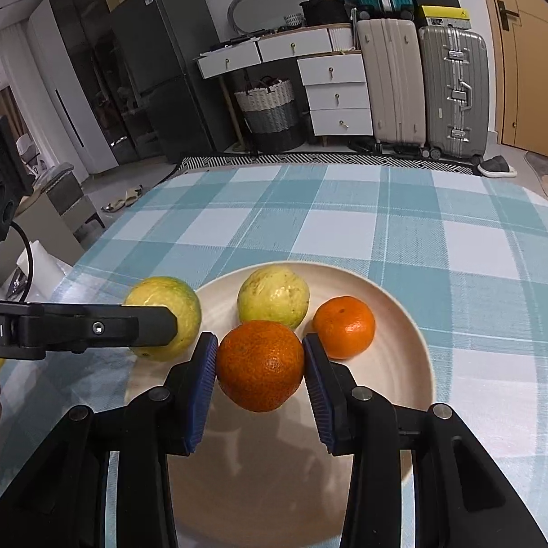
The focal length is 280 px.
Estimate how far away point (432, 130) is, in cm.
104.1
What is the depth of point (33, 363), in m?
0.242
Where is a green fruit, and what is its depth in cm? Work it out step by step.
Location: (274, 293)
Endpoints: (239, 290), (309, 300)
Size in the image = √((309 - 239)² + (300 - 290)²) = 71 px
Physical size ≈ 4.5 cm
Distance = focal length × physical size / size in the image = 280 × 4.5 / 71 = 17.7 cm
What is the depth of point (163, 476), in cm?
4.9
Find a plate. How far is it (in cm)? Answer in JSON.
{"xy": [259, 482], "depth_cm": 12.7}
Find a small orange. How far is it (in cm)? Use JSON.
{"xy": [344, 323], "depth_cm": 15.4}
